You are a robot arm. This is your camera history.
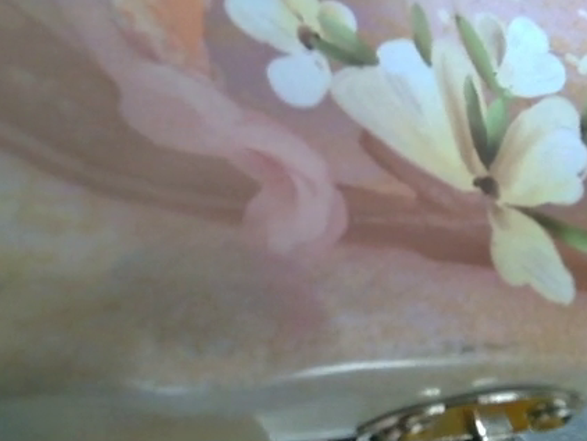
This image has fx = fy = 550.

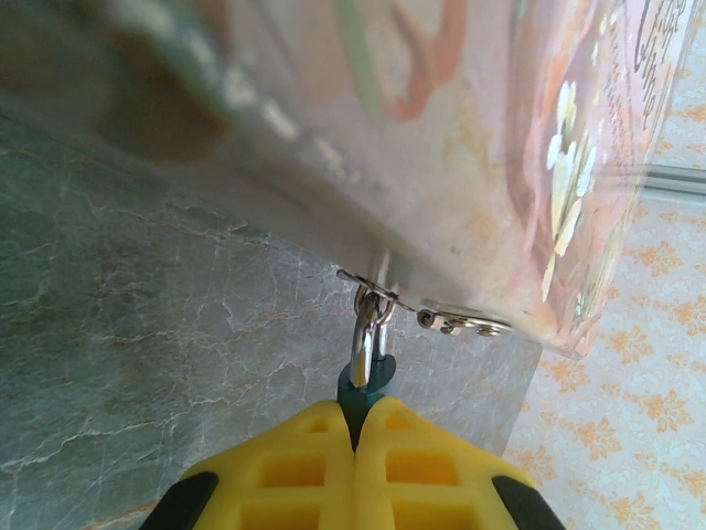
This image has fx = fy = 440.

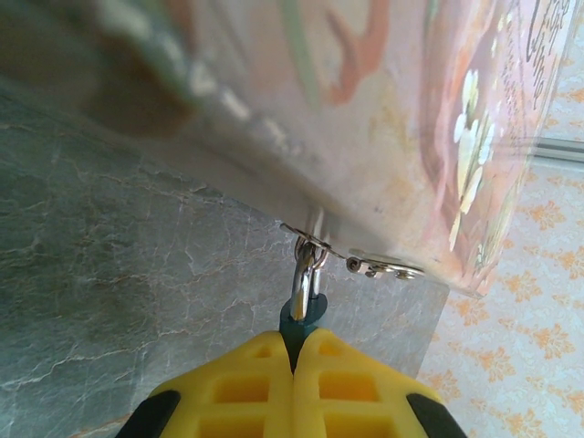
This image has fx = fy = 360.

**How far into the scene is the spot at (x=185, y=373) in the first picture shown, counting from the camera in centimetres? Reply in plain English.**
The distance from the camera to the spot at (x=185, y=373) in the first picture shown comes out to 4.2 centimeters.

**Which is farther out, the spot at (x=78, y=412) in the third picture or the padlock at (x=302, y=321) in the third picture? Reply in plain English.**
Of the spot at (x=78, y=412) in the third picture and the padlock at (x=302, y=321) in the third picture, the more distant from the viewpoint is the spot at (x=78, y=412) in the third picture.

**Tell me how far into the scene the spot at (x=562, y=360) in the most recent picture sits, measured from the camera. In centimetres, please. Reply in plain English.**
Along the camera's viewing axis, the spot at (x=562, y=360) in the most recent picture is 56.2 centimeters out.

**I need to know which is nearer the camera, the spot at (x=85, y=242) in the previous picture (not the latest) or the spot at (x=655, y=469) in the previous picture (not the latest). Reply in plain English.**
For the spot at (x=85, y=242) in the previous picture (not the latest) versus the spot at (x=655, y=469) in the previous picture (not the latest), closer to the camera is the spot at (x=85, y=242) in the previous picture (not the latest).

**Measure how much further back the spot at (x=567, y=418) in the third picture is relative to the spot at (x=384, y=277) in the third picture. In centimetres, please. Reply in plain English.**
Subtracting the depth of the spot at (x=384, y=277) in the third picture from that of the spot at (x=567, y=418) in the third picture gives 22.1 centimeters.

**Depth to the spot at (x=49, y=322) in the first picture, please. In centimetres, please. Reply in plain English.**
The range from the camera to the spot at (x=49, y=322) in the first picture is 4.1 centimeters.

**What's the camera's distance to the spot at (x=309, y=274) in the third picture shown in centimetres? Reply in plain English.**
The spot at (x=309, y=274) in the third picture shown lies at roughly 9.2 centimeters from the camera.

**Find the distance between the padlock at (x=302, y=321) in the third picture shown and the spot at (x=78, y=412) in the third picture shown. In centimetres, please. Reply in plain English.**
The distance of the padlock at (x=302, y=321) in the third picture shown from the spot at (x=78, y=412) in the third picture shown is about 8.3 centimeters.

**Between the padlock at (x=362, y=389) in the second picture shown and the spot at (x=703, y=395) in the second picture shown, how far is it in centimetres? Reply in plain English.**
The distance from the spot at (x=703, y=395) in the second picture shown to the padlock at (x=362, y=389) in the second picture shown is 68.3 centimeters.

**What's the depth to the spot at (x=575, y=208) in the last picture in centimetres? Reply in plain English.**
Judging by eye, the spot at (x=575, y=208) in the last picture is 63.4 centimeters from the camera.

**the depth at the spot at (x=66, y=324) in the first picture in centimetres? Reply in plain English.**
Looking through the camera, the spot at (x=66, y=324) in the first picture is about 4.2 centimeters away.

